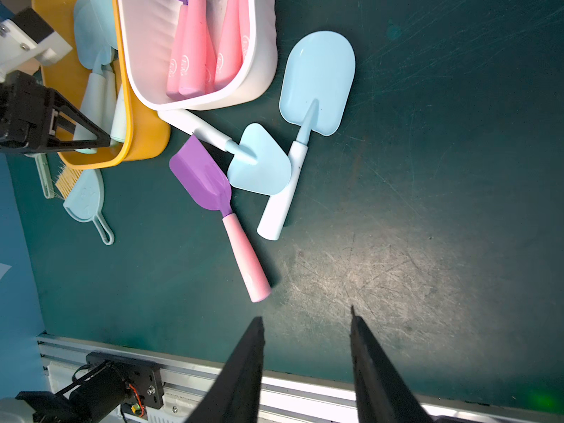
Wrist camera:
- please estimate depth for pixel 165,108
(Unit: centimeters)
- 25.1 centimeters
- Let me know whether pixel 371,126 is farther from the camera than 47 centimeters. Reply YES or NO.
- NO
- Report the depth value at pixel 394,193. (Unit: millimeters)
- 221 millimeters
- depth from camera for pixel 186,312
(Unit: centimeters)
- 37.3 centimeters
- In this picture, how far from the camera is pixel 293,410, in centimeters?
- 30.8 centimeters
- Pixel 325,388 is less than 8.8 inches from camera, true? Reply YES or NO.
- NO
